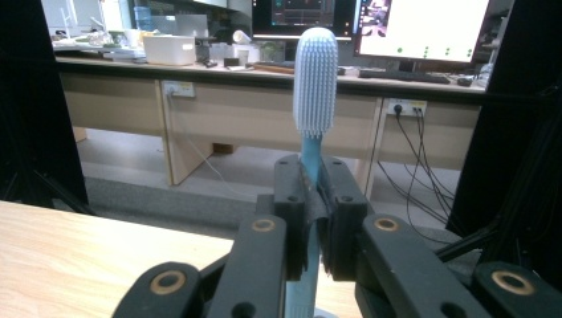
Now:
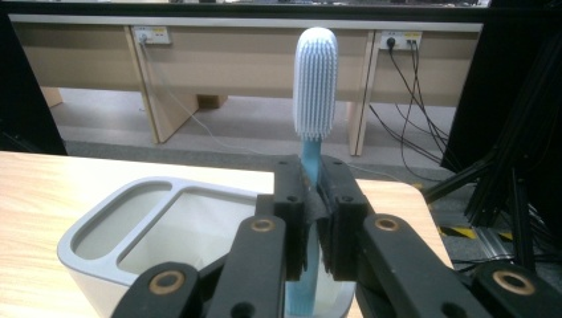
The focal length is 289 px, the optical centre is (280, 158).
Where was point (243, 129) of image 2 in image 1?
[254, 176]
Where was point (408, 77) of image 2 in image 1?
[414, 141]
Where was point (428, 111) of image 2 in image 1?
[434, 173]
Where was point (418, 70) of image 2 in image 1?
[423, 136]
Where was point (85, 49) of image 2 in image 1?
[117, 97]
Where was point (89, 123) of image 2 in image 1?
[109, 161]
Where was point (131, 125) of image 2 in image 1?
[148, 165]
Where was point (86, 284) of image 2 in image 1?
out of view
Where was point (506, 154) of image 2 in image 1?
[509, 225]
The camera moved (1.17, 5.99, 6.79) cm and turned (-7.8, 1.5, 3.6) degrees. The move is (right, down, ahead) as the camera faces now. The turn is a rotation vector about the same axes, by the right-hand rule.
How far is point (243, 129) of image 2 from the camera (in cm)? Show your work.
Match in image 1: (254, 176)
Lens distortion: small
Without the rotation = (254, 176) rotated by (7.8, -1.5, -3.6) degrees = (246, 138)
Shift in y = 138 − 129 = 9 px, too small to triangulate
Depth ≈ 197.5 cm
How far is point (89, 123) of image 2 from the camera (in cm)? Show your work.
Match in image 1: (109, 161)
Lens distortion: small
Without the rotation = (109, 161) rotated by (7.8, -1.5, -3.6) degrees = (97, 132)
Shift in y = 132 − 123 = 9 px, too small to triangulate
Depth ≈ 205.7 cm
